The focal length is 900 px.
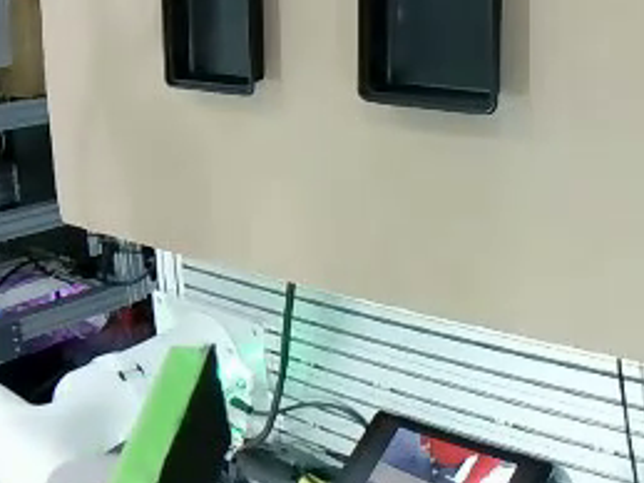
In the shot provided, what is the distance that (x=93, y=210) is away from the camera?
116.1 centimetres

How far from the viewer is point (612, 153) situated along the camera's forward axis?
651mm

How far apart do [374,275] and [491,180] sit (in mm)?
170

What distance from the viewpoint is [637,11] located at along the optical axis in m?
0.604

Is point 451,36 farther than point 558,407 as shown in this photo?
No

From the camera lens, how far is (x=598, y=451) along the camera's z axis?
88.8cm

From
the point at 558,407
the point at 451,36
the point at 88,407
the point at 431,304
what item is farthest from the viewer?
the point at 88,407

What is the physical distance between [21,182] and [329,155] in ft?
6.770

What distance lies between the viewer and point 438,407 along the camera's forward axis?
3.350 ft

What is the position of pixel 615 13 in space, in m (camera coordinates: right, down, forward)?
(0.217, -0.168, 0.618)

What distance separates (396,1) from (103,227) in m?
0.571

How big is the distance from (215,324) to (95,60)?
40.0 centimetres

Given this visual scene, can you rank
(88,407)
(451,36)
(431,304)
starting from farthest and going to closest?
(88,407) → (431,304) → (451,36)

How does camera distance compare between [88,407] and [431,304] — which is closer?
[431,304]

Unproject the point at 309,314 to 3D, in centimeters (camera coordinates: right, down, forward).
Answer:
(-1.7, 9.4, 113.0)

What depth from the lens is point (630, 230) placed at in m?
0.657

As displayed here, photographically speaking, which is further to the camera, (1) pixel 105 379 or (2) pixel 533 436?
(1) pixel 105 379

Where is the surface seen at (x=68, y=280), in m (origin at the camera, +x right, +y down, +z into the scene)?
(-0.742, 0.123, 2.532)

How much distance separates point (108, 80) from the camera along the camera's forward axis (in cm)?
106.9

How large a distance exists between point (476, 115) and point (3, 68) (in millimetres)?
1848

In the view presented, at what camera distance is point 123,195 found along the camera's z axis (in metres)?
1.105

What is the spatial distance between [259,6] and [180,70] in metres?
0.139

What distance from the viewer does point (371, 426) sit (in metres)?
1.071
